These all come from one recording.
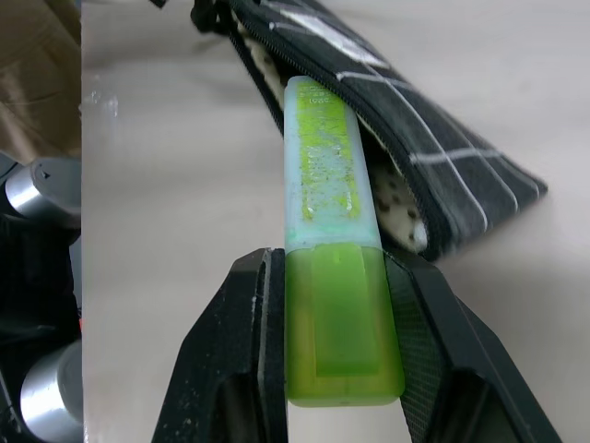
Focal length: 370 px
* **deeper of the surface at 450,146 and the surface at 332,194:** surface at 450,146
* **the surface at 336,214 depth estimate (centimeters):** 9.5
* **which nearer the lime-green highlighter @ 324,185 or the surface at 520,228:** lime-green highlighter @ 324,185
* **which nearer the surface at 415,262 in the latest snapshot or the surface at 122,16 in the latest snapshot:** surface at 415,262 in the latest snapshot
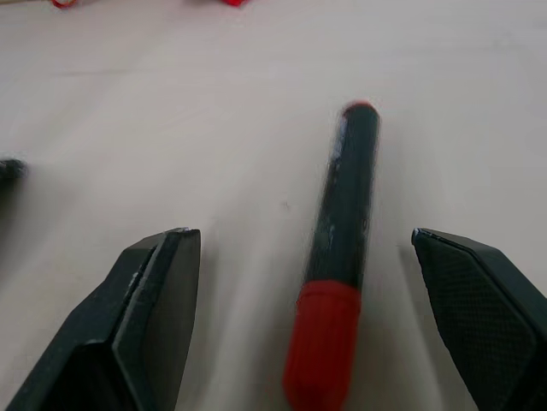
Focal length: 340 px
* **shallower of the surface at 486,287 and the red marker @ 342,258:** surface at 486,287
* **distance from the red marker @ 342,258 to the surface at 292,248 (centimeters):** 2.8
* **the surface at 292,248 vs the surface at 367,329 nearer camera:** surface at 367,329
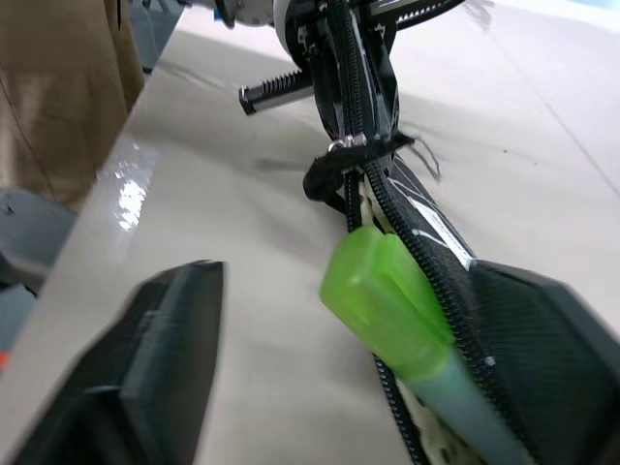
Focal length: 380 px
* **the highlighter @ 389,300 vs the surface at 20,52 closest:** highlighter @ 389,300
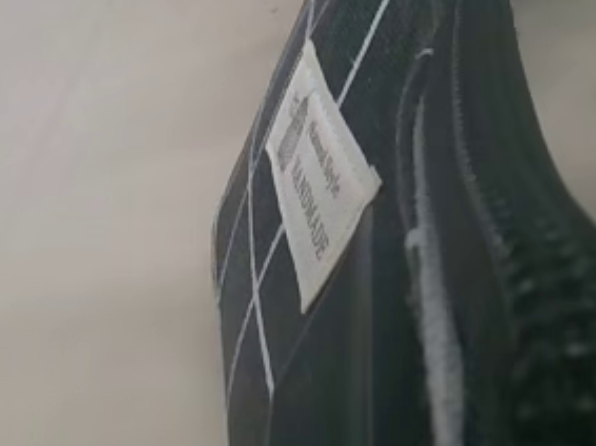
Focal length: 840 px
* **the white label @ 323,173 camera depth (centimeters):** 12.3
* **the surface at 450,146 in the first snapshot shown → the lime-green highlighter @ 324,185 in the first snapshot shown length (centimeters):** 7.5
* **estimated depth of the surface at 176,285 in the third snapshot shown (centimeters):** 7.3
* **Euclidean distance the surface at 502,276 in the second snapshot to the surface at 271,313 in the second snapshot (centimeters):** 6.7
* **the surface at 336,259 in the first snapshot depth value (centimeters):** 8.5
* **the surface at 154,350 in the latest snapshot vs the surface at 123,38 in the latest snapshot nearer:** surface at 154,350 in the latest snapshot
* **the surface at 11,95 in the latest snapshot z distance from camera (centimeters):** 52.5
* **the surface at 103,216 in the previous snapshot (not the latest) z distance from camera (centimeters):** 21.2
